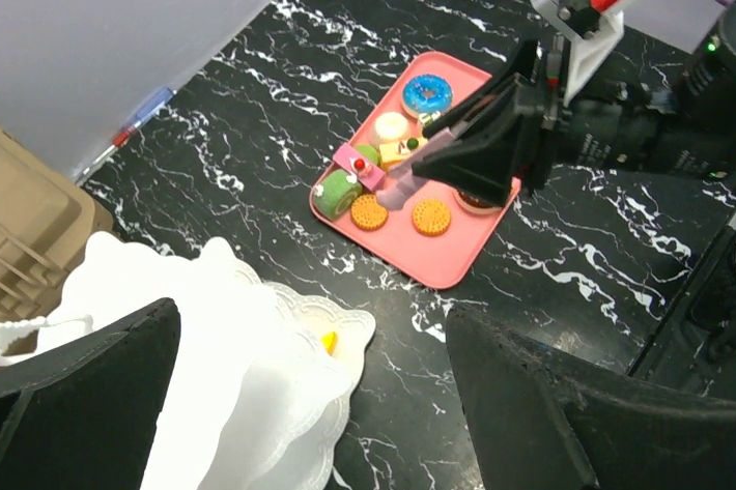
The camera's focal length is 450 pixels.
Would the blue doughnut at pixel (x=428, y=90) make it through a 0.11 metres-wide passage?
Yes.
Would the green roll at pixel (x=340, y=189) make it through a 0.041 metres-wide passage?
No.
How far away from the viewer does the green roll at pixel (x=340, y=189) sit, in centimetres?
Approximately 54.5 centimetres.
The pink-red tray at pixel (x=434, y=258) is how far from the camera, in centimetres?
Approximately 54.9 centimetres.
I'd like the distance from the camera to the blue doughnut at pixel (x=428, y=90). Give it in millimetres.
Approximately 599 millimetres.
